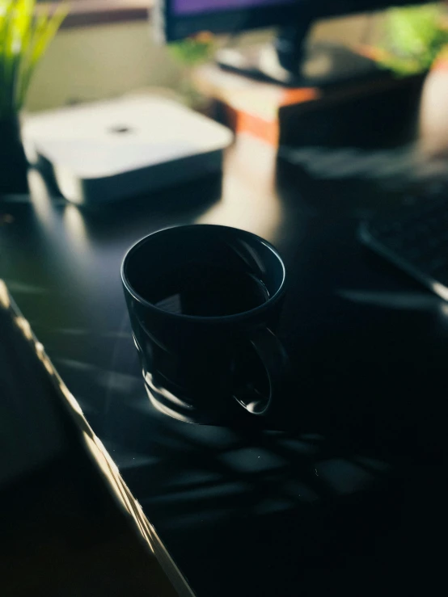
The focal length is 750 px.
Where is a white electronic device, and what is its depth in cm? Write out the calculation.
Position in the image: (124, 147)
Opposite edges: (25, 149), (230, 142)
Size in pixels = √((230 − 25)² + (149 − 142)²) = 205 px
True size ≈ 20.4 cm
Depth = focal length × true size ÷ size in pixels = 750 × 20.4 ÷ 205 = 74.6 cm
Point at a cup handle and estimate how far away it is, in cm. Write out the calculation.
Position in the image: (272, 368)
Opposite edges: (256, 414), (272, 332)
Size in pixels = √((272 − 256)² + (414 − 332)²) = 84 px
True size ≈ 4.7 cm
Depth = focal length × true size ÷ size in pixels = 750 × 4.7 ÷ 84 = 42.0 cm
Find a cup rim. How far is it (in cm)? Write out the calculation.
Position in the image: (203, 317)
Opposite edges: (120, 272), (284, 282)
Size in pixels = √((284 − 120)² + (282 − 272)²) = 164 px
True size ≈ 9.5 cm
Depth = focal length × true size ÷ size in pixels = 750 × 9.5 ÷ 164 = 43.4 cm
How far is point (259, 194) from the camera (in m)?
0.747
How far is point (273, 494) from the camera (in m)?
0.448
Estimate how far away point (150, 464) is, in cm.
46.1
